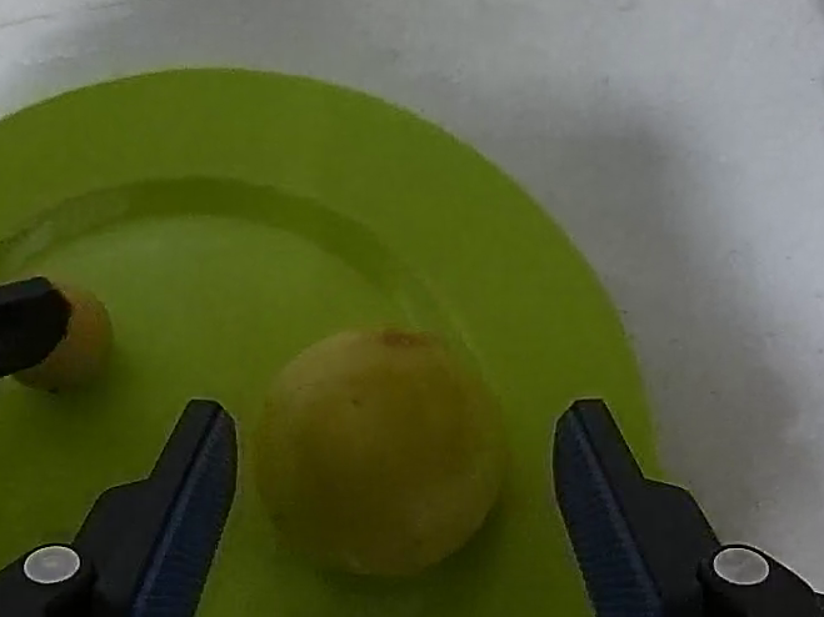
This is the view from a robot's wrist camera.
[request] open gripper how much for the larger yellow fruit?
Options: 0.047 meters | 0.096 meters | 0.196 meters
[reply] 0.047 meters
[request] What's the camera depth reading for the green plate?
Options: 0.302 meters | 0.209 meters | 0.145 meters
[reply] 0.209 meters
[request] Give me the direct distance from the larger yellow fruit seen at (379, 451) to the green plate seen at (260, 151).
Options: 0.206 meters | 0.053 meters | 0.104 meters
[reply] 0.104 meters
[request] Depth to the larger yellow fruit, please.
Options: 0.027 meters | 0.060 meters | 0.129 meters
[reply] 0.129 meters
